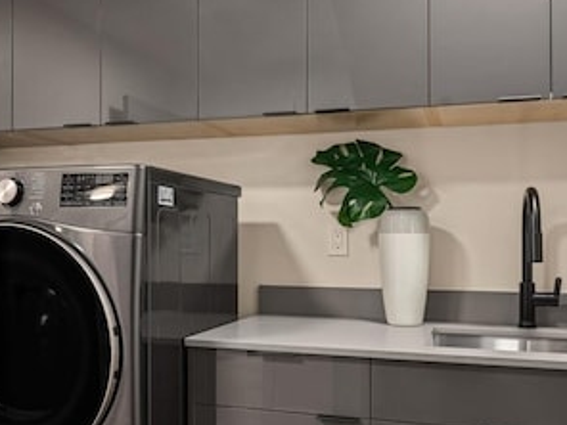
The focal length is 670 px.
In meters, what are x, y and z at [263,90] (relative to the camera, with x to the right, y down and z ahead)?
(-0.07, -0.38, 2.17)

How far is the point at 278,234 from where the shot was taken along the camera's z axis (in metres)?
2.51

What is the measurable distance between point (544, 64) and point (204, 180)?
3.33 feet

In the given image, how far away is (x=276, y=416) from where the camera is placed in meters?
1.77

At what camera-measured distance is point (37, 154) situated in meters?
2.84

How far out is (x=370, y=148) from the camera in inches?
92.3

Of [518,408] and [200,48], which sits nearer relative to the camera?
[518,408]

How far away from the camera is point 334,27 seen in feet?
6.92

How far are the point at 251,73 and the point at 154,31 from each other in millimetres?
385

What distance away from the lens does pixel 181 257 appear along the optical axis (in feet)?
6.13

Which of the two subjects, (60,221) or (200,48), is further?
(200,48)

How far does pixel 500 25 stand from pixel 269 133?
2.90ft

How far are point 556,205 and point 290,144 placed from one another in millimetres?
937

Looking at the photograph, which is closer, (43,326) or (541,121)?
(43,326)

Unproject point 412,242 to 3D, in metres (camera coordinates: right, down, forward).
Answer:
(0.41, 0.10, 2.18)

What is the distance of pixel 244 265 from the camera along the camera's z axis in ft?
8.32

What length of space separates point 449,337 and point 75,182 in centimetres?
126

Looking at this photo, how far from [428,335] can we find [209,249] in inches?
28.2

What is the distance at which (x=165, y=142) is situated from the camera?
2.65m

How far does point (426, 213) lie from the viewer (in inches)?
90.4

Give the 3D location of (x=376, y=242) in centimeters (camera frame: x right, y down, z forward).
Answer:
(33, 11, 240)
